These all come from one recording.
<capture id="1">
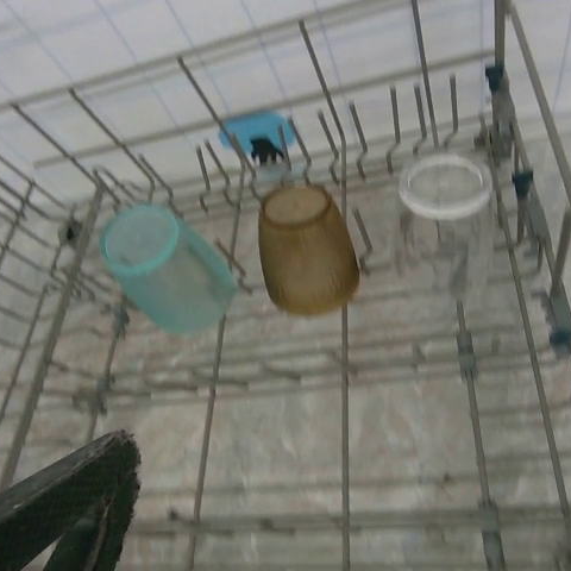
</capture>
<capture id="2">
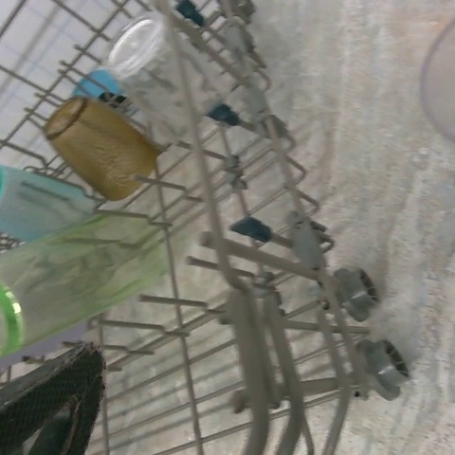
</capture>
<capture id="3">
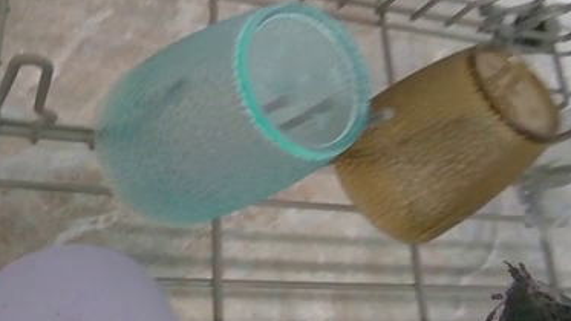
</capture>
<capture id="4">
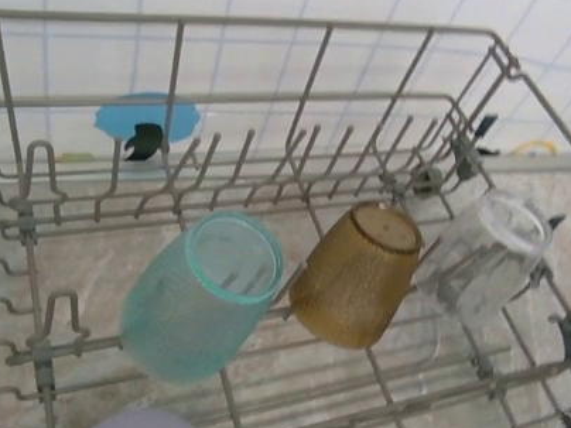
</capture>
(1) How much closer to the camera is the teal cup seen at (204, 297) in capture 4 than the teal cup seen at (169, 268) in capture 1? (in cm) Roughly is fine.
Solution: 4 cm
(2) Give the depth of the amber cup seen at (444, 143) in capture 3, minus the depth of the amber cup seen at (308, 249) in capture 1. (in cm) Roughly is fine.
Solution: -6 cm
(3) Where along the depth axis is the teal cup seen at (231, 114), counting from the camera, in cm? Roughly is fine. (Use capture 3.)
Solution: 19 cm
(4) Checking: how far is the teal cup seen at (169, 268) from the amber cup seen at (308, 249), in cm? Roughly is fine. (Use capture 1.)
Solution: 10 cm
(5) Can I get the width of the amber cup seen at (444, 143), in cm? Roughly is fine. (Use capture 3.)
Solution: 6 cm
